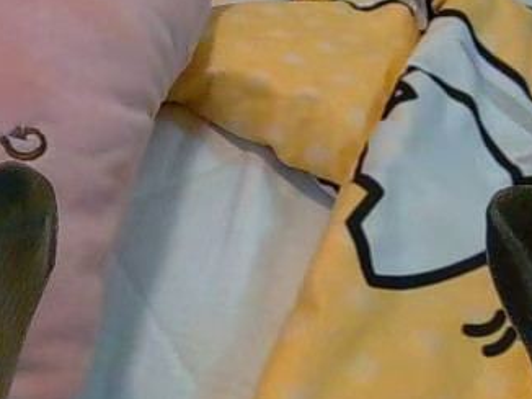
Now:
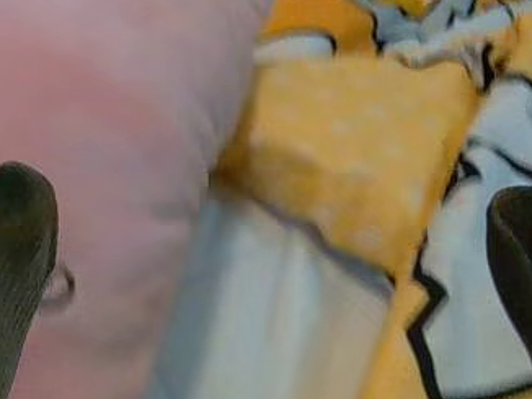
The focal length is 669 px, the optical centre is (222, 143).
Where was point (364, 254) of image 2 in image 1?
[313, 168]
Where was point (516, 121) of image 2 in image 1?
[451, 52]
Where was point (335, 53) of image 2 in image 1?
[291, 0]
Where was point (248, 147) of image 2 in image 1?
[208, 78]
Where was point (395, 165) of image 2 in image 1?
[342, 90]
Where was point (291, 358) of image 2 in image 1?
[246, 258]
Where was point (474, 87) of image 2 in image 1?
[417, 27]
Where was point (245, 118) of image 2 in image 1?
[204, 51]
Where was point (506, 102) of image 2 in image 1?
[443, 35]
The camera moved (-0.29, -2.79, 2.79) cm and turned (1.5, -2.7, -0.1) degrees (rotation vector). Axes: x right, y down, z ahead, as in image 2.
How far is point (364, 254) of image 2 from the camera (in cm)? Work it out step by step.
In image 1: (313, 168)
Lens distortion: small
Without the rotation = (313, 168) rotated by (-1.5, 2.7, 0.1) degrees = (345, 186)
Shift in y = 186 - 254 = -68 px
Pixels from centre = 186 - 143 = 43 px
Depth = (focal length · move down - pixels from centre · move ahead) / shift = (669 · (-2.79) - 43 · 2.79) / (-68) = (-1866.51 - 119.97) / (-68) = -1986.48 / (-68) = 29.2 cm
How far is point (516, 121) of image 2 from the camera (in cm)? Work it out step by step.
In image 1: (451, 52)
Lens distortion: small
Without the rotation = (451, 52) rotated by (-1.5, 2.7, 0.1) degrees = (486, 69)
Shift in y = 69 - 121 = -52 px
Pixels from centre = 69 - 143 = -74 px
Depth = (focal length · move down - pixels from centre · move ahead) / shift = (669 · (-2.79) - (-74) · 2.79) / (-52) = (-1866.51 - (-206.46)) / (-52) = -1660.05 / (-52) = 31.9 cm
